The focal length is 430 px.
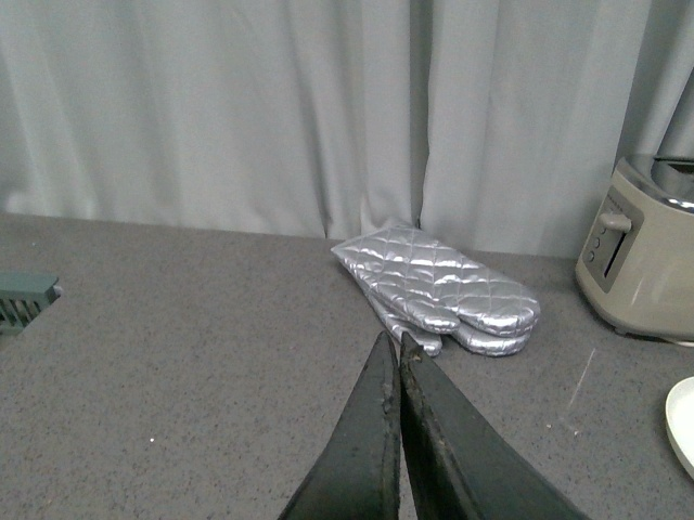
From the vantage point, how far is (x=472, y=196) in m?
0.63

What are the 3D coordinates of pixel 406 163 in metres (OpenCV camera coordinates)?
(0.085, -0.148, 0.617)

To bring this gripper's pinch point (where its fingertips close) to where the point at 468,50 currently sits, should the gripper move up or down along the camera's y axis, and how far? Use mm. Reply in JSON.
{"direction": "up", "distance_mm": 279}

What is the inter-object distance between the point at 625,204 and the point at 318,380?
40.1 centimetres

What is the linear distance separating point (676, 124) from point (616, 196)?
0.516 feet

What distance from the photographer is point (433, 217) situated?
653mm

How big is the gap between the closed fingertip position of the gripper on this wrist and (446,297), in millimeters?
446

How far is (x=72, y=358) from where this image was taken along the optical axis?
47.7 cm

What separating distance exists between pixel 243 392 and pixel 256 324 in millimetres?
106

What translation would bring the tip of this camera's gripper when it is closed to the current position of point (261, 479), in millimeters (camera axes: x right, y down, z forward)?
(-82, 163, 264)

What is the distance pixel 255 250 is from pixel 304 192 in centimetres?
11.9

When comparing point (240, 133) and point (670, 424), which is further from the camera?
point (240, 133)

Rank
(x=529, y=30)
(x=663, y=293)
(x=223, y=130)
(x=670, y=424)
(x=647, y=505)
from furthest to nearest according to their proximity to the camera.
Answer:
(x=223, y=130) > (x=529, y=30) > (x=663, y=293) > (x=670, y=424) > (x=647, y=505)

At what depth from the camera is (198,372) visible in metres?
0.47

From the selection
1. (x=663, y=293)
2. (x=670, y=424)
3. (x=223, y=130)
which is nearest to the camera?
(x=670, y=424)

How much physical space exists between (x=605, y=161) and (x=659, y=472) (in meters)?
0.39

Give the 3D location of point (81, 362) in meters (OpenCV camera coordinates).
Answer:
(-0.291, 0.105, 0.472)

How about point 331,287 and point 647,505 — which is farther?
point 331,287

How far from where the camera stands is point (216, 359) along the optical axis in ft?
1.58

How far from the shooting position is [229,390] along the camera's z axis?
0.45 m

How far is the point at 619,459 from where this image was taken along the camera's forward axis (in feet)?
1.28

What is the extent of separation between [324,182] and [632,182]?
40.1 cm

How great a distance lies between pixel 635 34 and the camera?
0.50 meters

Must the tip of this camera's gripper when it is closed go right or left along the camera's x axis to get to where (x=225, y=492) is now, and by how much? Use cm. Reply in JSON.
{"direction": "left", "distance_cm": 11.1}

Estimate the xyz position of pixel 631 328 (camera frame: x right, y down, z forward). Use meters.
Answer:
(0.342, 0.075, 0.515)

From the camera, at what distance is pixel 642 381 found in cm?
46.9

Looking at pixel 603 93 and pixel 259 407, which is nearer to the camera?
pixel 259 407
